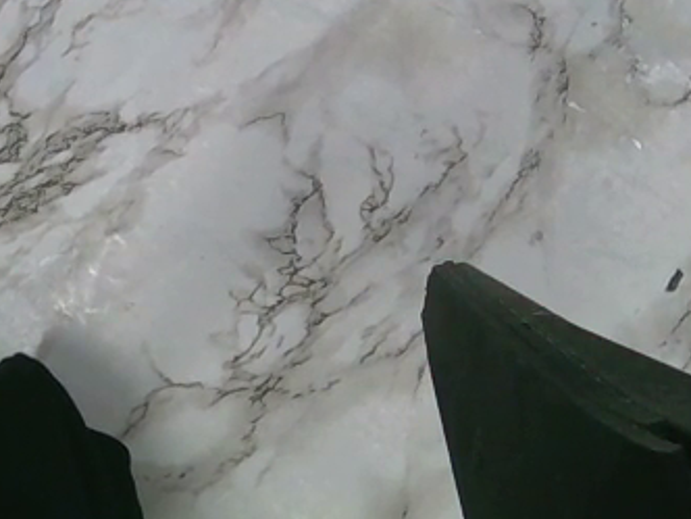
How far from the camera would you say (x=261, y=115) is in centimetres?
30.4

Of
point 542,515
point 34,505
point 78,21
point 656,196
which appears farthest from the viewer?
point 656,196

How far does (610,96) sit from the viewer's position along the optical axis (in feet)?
1.034

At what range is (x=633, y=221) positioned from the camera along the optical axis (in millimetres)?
320

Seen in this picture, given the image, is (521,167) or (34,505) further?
(521,167)

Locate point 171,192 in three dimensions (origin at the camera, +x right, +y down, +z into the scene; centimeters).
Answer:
(-6.6, -2.5, 30.4)

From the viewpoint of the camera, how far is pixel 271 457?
317 mm

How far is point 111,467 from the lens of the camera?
291mm

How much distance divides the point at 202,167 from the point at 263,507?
13.1 centimetres

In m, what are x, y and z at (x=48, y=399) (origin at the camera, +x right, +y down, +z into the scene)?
(-0.098, 0.047, 0.264)

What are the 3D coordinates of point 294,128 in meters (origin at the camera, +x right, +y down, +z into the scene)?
(-0.019, -0.049, 0.306)

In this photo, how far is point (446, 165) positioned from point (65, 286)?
0.498 ft

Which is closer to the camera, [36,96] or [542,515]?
[542,515]

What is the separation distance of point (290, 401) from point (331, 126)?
0.345 feet

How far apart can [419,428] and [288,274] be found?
0.249ft

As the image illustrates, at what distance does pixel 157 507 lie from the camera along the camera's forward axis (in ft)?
1.032

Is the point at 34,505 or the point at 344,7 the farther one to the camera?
the point at 344,7

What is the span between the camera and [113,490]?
278 millimetres

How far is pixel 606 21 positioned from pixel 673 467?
268 millimetres

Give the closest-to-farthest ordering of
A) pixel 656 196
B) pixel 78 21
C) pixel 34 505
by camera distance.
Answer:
pixel 34 505
pixel 78 21
pixel 656 196

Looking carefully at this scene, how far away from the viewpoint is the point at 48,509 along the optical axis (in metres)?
0.246

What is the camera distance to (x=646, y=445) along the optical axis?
8.1 cm

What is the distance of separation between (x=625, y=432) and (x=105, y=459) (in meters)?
0.239
